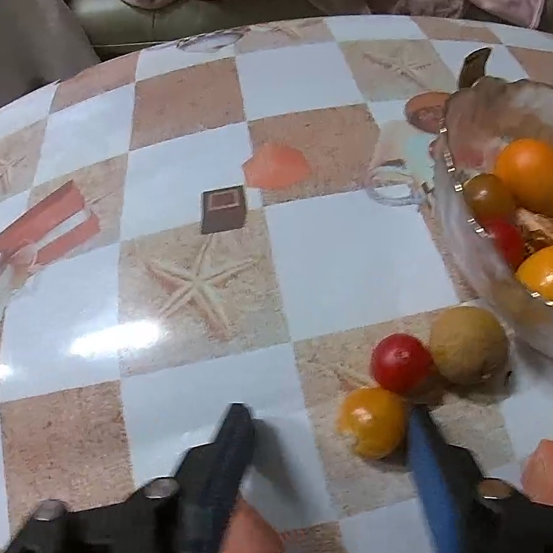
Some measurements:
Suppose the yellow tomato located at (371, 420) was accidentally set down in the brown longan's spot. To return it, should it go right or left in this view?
left
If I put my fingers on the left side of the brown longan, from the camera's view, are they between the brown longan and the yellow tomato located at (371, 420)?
yes
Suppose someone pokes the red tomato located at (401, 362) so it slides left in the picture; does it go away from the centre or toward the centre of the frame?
toward the centre
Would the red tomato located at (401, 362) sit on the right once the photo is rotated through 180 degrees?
no
